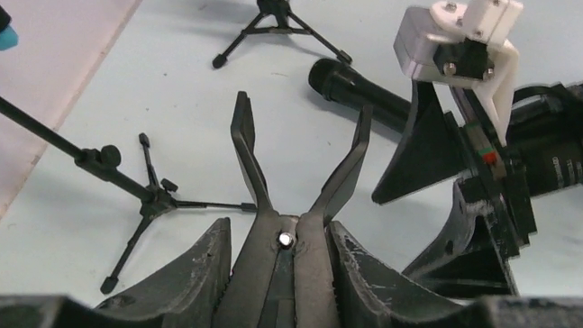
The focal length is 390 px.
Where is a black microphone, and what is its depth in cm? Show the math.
Pixel: (346, 88)
Endpoints: (353, 108), (366, 80)
Size in pixels = √((366 - 353)² + (108 - 80)²) = 31 px
Physical size ≈ 3.6 cm
Depth = focal length · physical size / size in pixels = 390 · 3.6 / 31 = 45.3 cm
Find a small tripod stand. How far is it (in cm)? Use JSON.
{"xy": [274, 7], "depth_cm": 50.4}
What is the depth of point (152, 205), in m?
0.453
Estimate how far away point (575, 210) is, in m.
0.377
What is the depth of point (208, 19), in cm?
61.2
